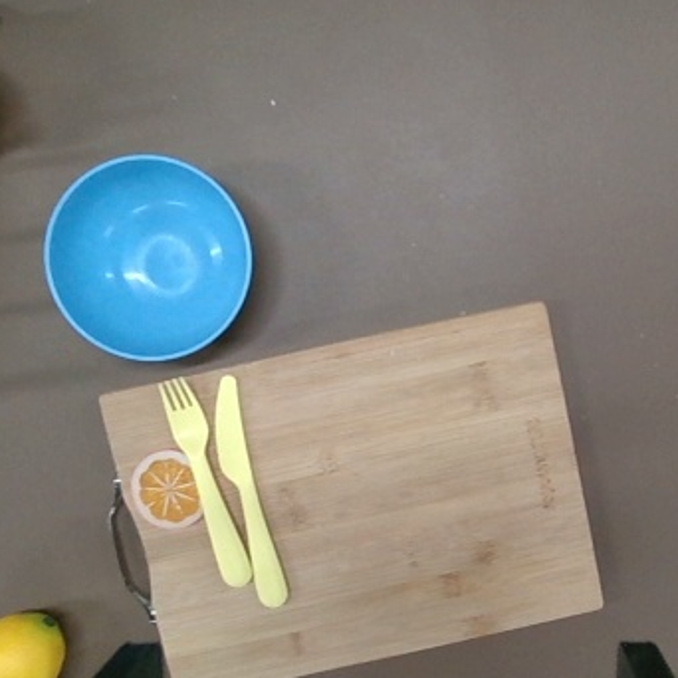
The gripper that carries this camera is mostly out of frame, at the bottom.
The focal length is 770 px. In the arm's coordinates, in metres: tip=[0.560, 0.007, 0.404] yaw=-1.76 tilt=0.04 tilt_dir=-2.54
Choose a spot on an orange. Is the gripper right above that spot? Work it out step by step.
Orange: at (163, 484)
Spot straight below the gripper: (409, 390)
Error right in the picture ≈ -0.179 m
Error up in the picture ≈ -0.062 m
Picture right, in the arm's axes = (cos(yaw), sin(yaw)) = (cos(-1.76), sin(-1.76)) = (-0.188, -0.982)
Picture up, in the arm's axes = (-sin(yaw), cos(yaw)) = (0.982, -0.188)
Move = error right × picture right + error up × picture up = -0.179 × (-0.188, -0.982) + (-0.062) × (0.982, -0.188) = (-0.027, 0.187) m
New position = tip + move = (0.560, 0.007) + (-0.027, 0.187) = (0.533, 0.194) m
Length of the move = √((-0.027)² + 0.187²) = 0.189 m
Lined up (within 0.02 m)? 0.189 ≥ 0.02, so no
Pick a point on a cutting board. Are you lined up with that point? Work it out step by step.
Cutting board: at (415, 451)
Spot straight below the gripper: (409, 390)
Error right in the picture ≈ 0.003 m
Error up in the picture ≈ -0.044 m
Picture right, in the arm's axes = (cos(yaw), sin(yaw)) = (cos(-1.76), sin(-1.76)) = (-0.188, -0.982)
Picture up, in the arm's axes = (-sin(yaw), cos(yaw)) = (0.982, -0.188)
Move = error right × picture right + error up × picture up = 0.003 × (-0.188, -0.982) + (-0.044) × (0.982, -0.188) = (-0.044, 0.005) m
New position = tip + move = (0.560, 0.007) + (-0.044, 0.005) = (0.516, 0.012) m
Length of the move = √((-0.044)² + 0.005²) = 0.044 m
Lined up (within 0.02 m)? 0.044 ≥ 0.02, so no
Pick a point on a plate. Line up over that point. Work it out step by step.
Plate: at (149, 252)
Spot straight below the gripper: (409, 390)
Error right in the picture ≈ -0.180 m
Error up in the picture ≈ 0.104 m
Picture right, in the arm's axes = (cos(yaw), sin(yaw)) = (cos(-1.76), sin(-1.76)) = (-0.188, -0.982)
Picture up, in the arm's axes = (-sin(yaw), cos(yaw)) = (0.982, -0.188)
Move = error right × picture right + error up × picture up = -0.180 × (-0.188, -0.982) + 0.104 × (0.982, -0.188) = (0.136, 0.157) m
New position = tip + move = (0.560, 0.007) + (0.136, 0.157) = (0.696, 0.164) m
Length of the move = √(0.136² + 0.157²) = 0.208 m
Lined up already (within 0.02 m)? 0.208 ≥ 0.02, so no
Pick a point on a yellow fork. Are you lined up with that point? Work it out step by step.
Yellow fork: at (185, 415)
Spot straight below the gripper: (409, 390)
Error right in the picture ≈ -0.160 m
Error up in the picture ≈ -0.011 m
Picture right, in the arm's axes = (cos(yaw), sin(yaw)) = (cos(-1.76), sin(-1.76)) = (-0.188, -0.982)
Picture up, in the arm's axes = (-sin(yaw), cos(yaw)) = (0.982, -0.188)
Move = error right × picture right + error up × picture up = -0.160 × (-0.188, -0.982) + (-0.011) × (0.982, -0.188) = (0.019, 0.159) m
New position = tip + move = (0.560, 0.007) + (0.019, 0.159) = (0.579, 0.166) m
Length of the move = √(0.019² + 0.159²) = 0.160 m
Lined up (within 0.02 m)? 0.160 ≥ 0.02, so no
